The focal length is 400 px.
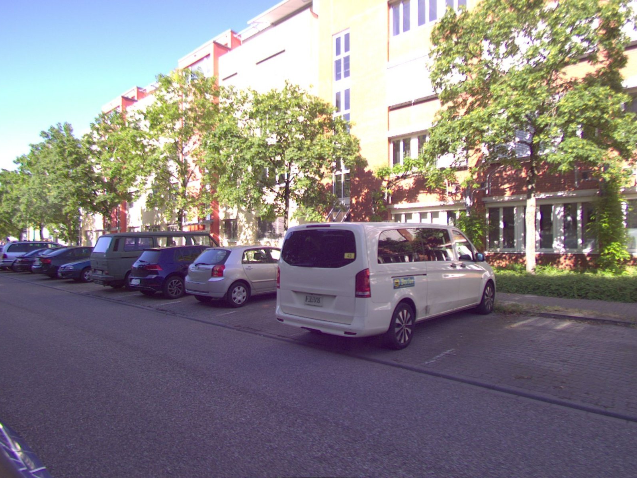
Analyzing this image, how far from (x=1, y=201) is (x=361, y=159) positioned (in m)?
50.9

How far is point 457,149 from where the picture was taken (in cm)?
1026

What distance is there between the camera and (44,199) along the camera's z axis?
117ft

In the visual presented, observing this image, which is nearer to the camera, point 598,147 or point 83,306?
point 598,147

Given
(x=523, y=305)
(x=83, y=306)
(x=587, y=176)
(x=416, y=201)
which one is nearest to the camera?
(x=523, y=305)

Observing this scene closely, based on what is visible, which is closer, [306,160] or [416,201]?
[306,160]

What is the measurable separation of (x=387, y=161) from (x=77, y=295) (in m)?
14.3

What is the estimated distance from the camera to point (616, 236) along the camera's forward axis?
41.4ft

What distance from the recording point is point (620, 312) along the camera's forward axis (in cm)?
783

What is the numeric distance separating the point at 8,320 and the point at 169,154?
1502 cm

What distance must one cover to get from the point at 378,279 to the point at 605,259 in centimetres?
1141

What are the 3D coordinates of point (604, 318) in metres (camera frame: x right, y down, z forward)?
(5.33, 1.44, 7.37)

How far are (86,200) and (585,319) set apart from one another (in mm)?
34733

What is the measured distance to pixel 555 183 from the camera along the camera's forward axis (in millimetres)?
14901

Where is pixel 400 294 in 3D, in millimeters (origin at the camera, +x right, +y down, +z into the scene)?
(1160, 762, 5611)

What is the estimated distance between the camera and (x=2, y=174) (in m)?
50.2

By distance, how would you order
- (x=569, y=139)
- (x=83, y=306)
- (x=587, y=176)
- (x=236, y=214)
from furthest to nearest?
(x=236, y=214)
(x=587, y=176)
(x=83, y=306)
(x=569, y=139)

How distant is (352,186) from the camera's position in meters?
21.1

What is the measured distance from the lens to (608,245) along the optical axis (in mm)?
12824

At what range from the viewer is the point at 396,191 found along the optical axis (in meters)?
19.5

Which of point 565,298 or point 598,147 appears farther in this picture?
point 565,298

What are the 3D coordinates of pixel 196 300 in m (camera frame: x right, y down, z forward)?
(-3.24, 1.58, 10.60)

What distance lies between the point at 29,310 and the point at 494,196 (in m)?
16.1
